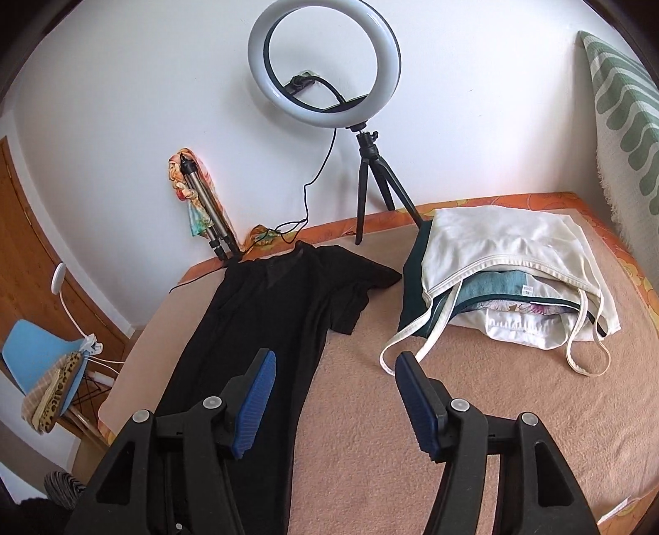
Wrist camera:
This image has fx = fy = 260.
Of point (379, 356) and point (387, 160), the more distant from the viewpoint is point (387, 160).
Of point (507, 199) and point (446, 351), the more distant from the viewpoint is point (507, 199).
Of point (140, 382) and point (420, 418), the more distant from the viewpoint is point (140, 382).
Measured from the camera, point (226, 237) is 666 mm away.
